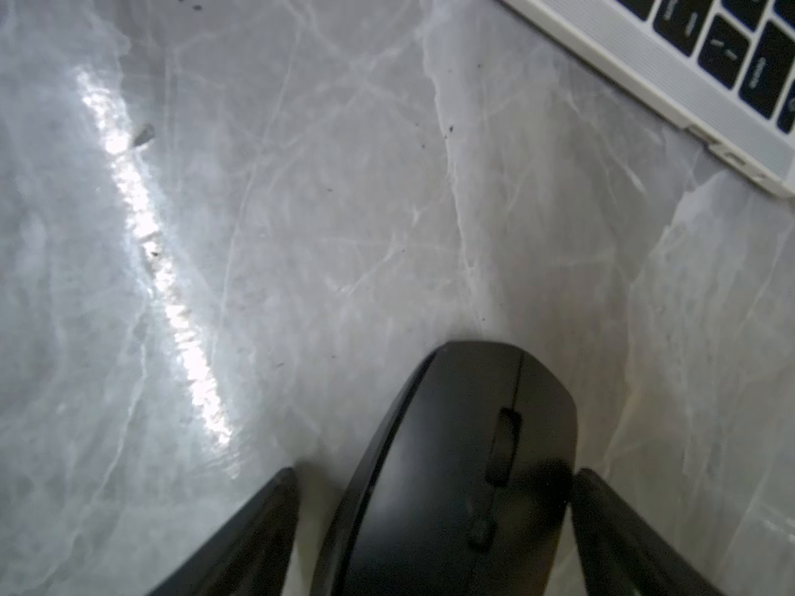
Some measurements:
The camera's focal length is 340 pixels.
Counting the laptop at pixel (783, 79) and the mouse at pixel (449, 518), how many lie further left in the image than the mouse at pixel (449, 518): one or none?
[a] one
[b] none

[b] none

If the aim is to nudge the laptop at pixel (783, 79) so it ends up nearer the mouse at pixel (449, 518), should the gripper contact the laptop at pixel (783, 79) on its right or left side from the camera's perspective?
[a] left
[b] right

[b] right

